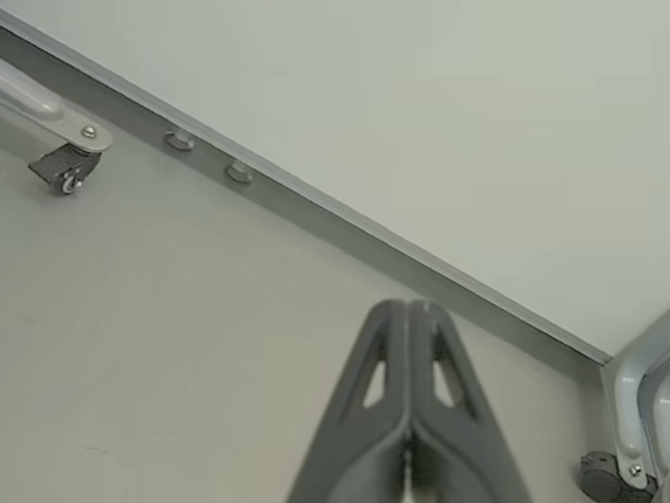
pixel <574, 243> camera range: 83 centimeters
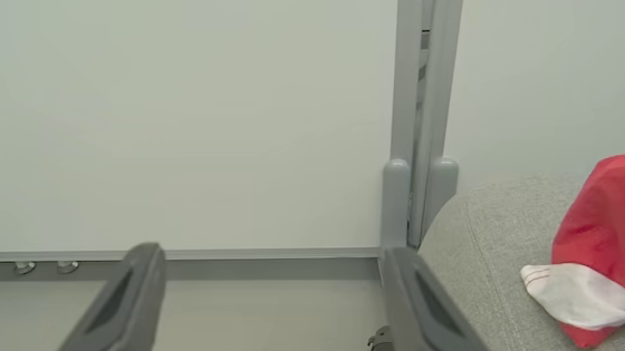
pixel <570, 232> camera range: 37 centimeters
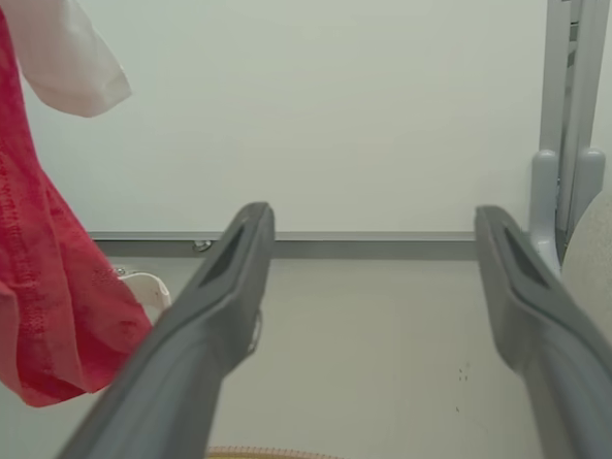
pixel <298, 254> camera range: 103 centimeters
